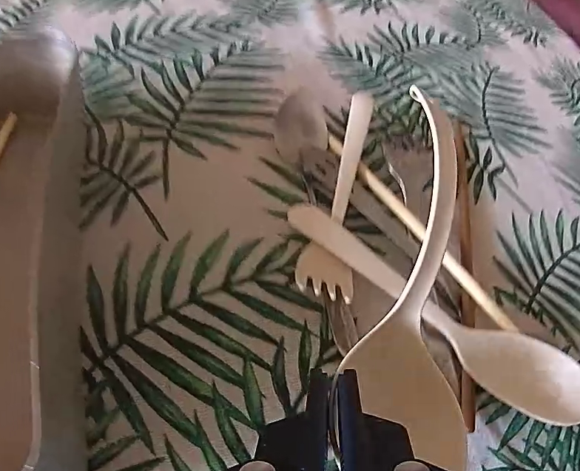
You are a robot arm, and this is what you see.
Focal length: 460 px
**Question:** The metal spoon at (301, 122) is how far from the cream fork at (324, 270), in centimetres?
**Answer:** Close to 9.7 cm.

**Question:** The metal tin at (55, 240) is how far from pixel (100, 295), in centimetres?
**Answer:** Close to 4.0 cm.

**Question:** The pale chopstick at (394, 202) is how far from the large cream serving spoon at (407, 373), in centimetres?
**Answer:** Close to 9.9 cm.

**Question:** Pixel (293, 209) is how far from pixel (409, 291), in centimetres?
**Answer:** Close to 8.2 cm.

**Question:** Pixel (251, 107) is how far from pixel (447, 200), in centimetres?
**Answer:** Close to 14.5 cm.

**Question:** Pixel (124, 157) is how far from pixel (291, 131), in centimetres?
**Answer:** Close to 9.1 cm.

